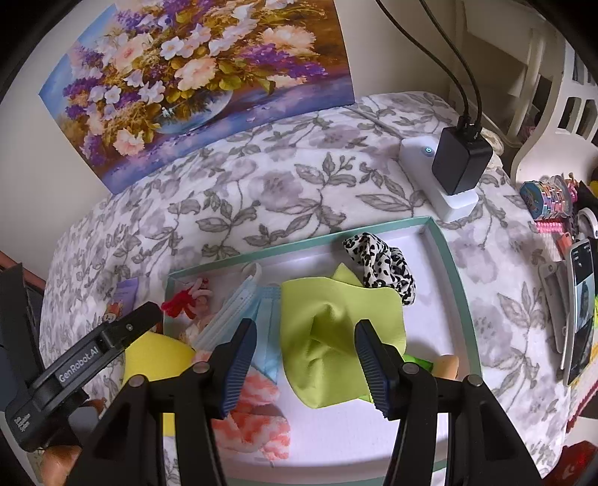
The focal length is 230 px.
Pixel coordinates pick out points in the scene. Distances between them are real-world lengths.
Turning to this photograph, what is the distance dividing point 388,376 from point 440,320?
15.2 cm

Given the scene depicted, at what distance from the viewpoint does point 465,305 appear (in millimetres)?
160

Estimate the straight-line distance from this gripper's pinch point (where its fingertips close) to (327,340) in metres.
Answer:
0.029

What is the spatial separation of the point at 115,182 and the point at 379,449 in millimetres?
685

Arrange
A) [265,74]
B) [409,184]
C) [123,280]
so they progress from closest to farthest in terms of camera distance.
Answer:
1. [409,184]
2. [265,74]
3. [123,280]

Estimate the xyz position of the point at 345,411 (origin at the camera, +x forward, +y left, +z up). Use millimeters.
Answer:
(173, -38, -133)

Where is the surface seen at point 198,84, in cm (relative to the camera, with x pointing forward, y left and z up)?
(26.9, 17.7, 30.2)

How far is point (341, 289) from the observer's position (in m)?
0.148

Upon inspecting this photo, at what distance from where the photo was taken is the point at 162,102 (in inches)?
10.91

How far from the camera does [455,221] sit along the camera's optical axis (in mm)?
219

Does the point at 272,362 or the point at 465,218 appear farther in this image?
the point at 465,218

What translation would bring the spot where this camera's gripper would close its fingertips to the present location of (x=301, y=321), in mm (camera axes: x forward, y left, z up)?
(6, 2, 2)

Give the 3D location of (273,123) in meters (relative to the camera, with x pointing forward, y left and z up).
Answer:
(0.353, 0.052, 0.249)

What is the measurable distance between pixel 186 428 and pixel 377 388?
6.8 centimetres

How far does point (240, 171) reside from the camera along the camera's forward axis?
12.46 inches

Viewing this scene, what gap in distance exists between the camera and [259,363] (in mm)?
172

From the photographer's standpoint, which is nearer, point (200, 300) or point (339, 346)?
point (339, 346)

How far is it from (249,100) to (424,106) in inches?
12.37

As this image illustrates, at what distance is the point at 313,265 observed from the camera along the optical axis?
233 millimetres

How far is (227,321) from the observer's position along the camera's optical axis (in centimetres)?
18.5

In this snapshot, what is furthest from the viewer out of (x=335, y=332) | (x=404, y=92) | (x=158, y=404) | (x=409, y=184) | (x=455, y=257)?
(x=404, y=92)

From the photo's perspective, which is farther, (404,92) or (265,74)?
(404,92)

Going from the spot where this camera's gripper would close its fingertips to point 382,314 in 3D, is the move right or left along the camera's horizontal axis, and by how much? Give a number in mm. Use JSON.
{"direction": "right", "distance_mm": 52}

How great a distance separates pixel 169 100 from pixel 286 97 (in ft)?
0.696

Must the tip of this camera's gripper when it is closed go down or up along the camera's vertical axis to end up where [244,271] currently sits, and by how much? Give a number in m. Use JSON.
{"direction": "up", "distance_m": 0.028}

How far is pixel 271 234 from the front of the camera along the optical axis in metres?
0.262

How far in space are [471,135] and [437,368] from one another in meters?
0.196
